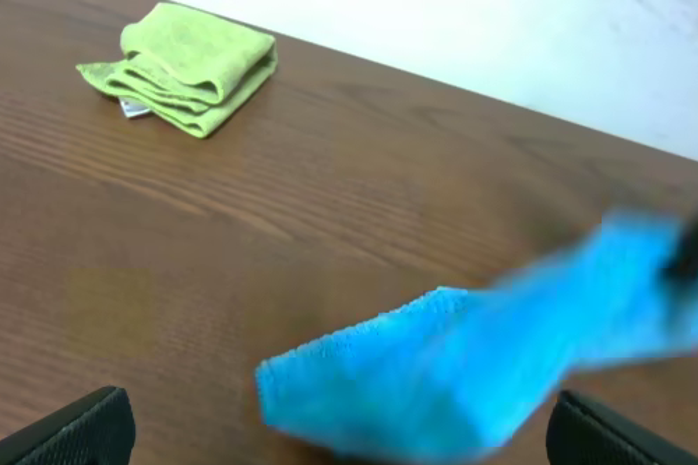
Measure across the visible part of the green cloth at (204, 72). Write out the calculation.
Physical size ≈ 12.4 cm
Opposite edges: (122, 33), (250, 94)
Size in pixels = √((250 - 122)² + (94 - 33)²) = 142 px
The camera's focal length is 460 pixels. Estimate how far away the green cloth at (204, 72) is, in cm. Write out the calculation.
Depth = focal length · physical size / size in pixels = 460 · 12.4 / 142 = 40.2 cm
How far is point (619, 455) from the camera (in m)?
0.072
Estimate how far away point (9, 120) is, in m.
0.332
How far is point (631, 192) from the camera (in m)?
0.491
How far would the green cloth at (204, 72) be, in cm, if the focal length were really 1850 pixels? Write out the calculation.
Depth = focal length · physical size / size in pixels = 1850 · 12.4 / 142 = 161.5 cm
